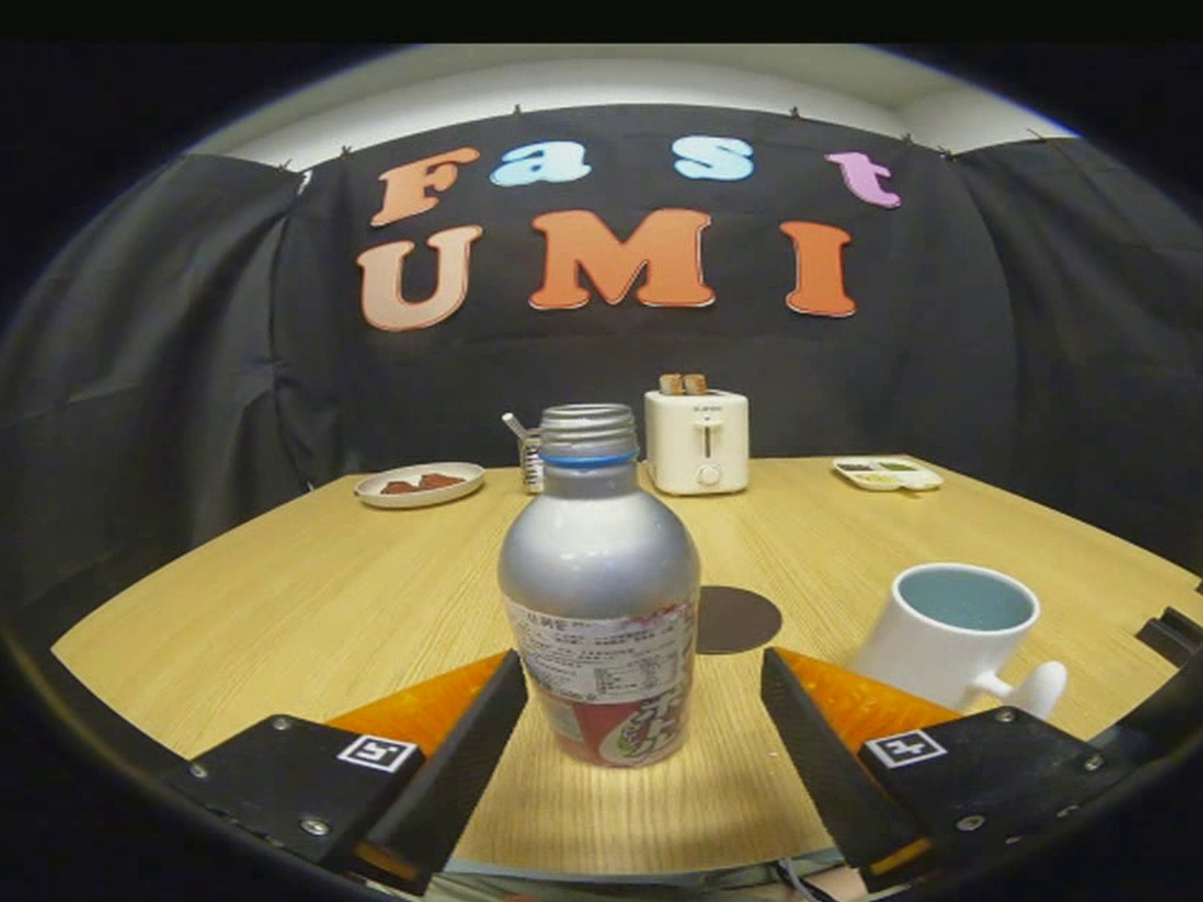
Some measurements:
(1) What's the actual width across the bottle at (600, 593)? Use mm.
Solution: 61 millimetres
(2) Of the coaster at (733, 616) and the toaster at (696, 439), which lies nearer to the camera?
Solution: The coaster
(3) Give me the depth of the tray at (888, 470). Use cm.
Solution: 63.9 centimetres
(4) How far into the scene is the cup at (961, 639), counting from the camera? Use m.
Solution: 0.127 metres
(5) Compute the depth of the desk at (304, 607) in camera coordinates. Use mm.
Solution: 302 millimetres
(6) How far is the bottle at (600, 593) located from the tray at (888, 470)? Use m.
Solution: 0.659 metres
